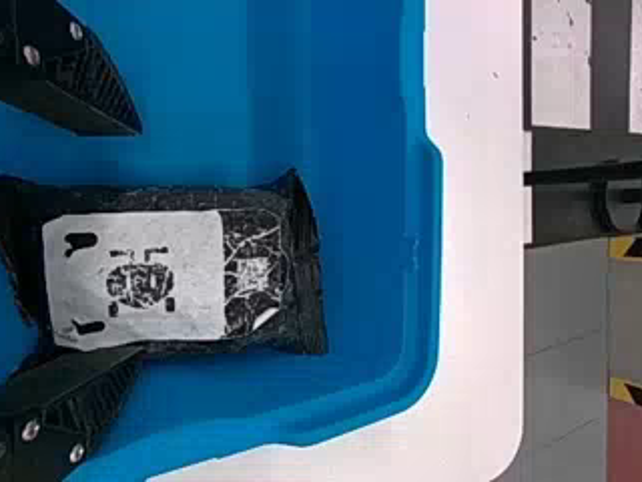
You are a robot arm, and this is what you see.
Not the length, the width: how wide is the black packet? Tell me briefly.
Just about 70 mm.

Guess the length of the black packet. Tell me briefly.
close to 128 mm

